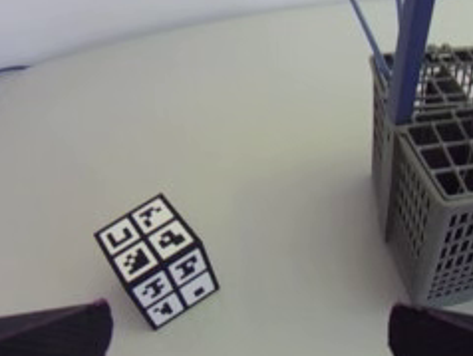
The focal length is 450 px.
Should the cube @ <152, 243> be slid right or left to be centred horizontally, assuming the camera doesn't move?
[A] right
[B] left
A
Does the cube @ <152, 243> measure narrower than 10 centimetres?
[A] No
[B] Yes
B
